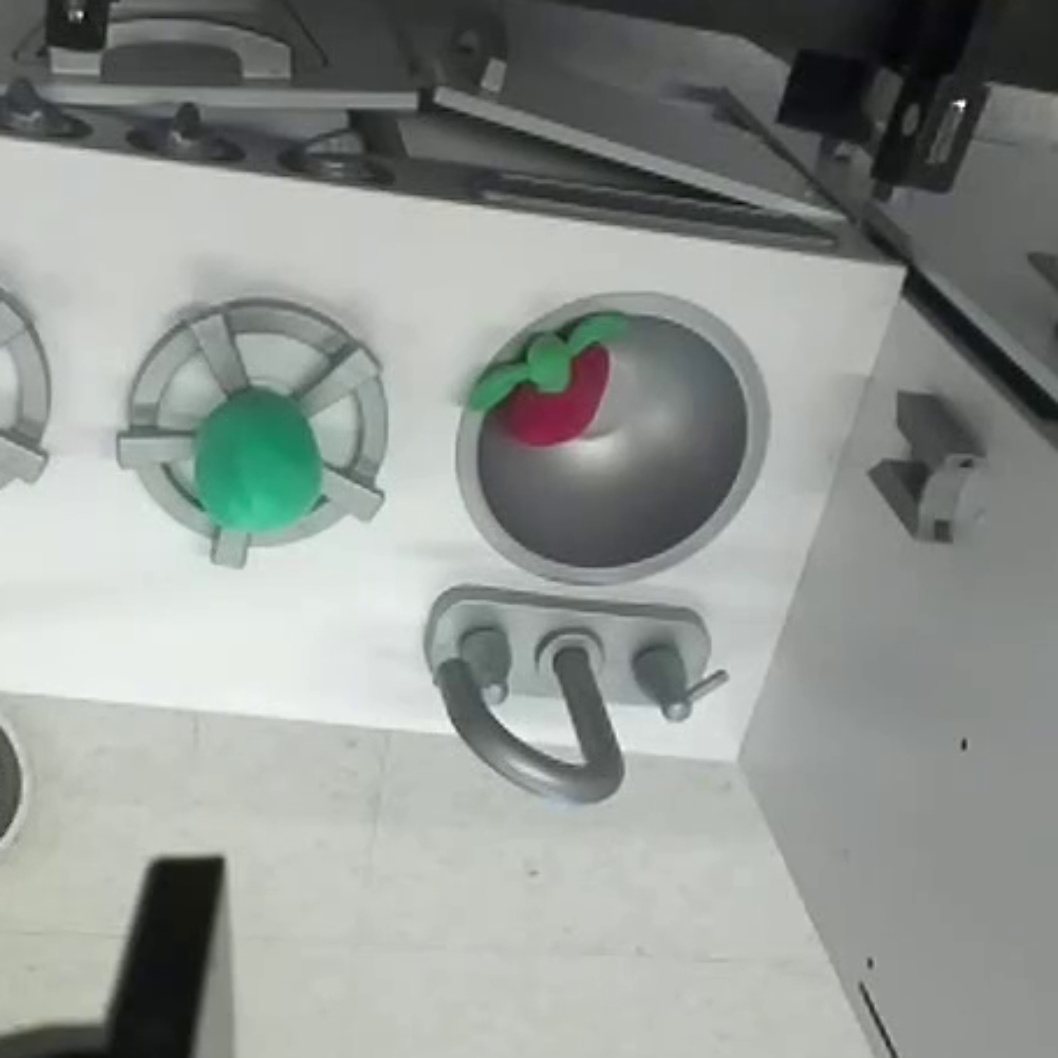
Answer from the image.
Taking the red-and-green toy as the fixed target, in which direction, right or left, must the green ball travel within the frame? right
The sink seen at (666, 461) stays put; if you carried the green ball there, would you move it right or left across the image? right
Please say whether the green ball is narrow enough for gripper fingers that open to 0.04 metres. no
